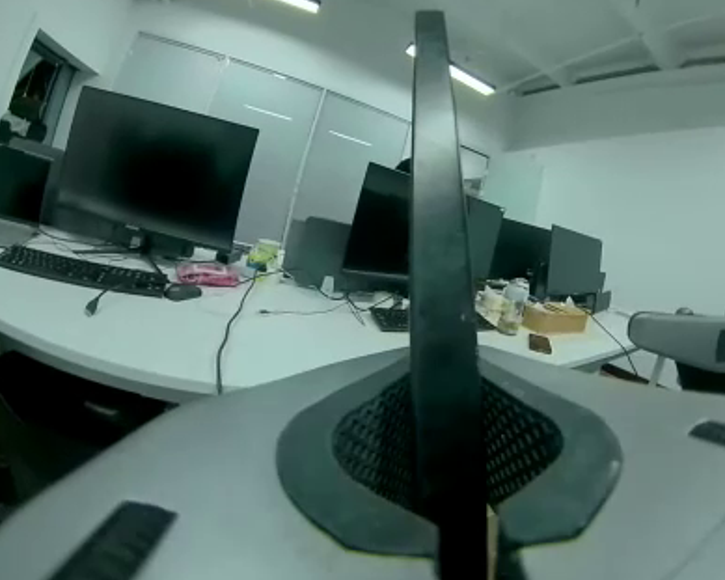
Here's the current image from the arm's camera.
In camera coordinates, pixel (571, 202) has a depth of 2.6 m.
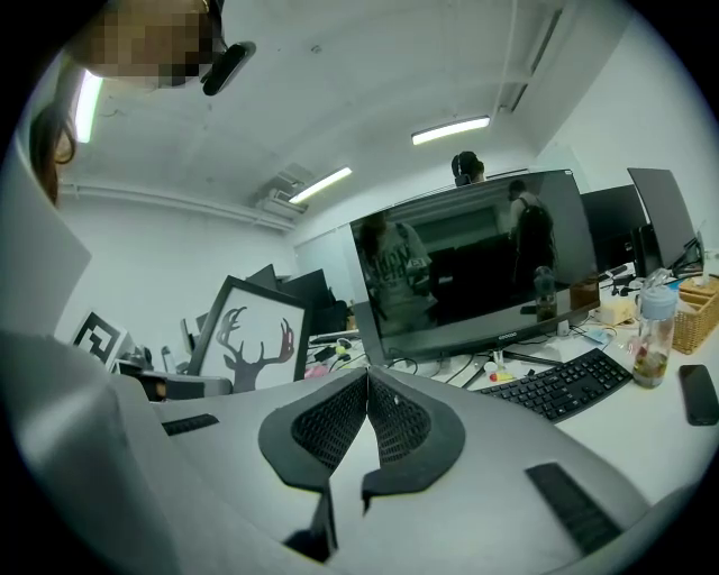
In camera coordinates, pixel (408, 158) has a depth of 2.6 m.
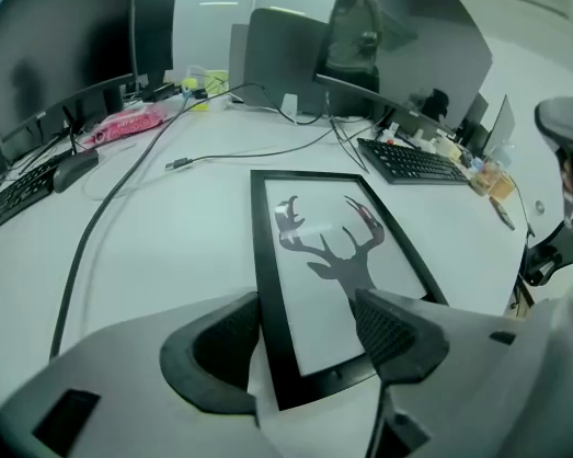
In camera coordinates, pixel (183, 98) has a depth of 0.3 m.
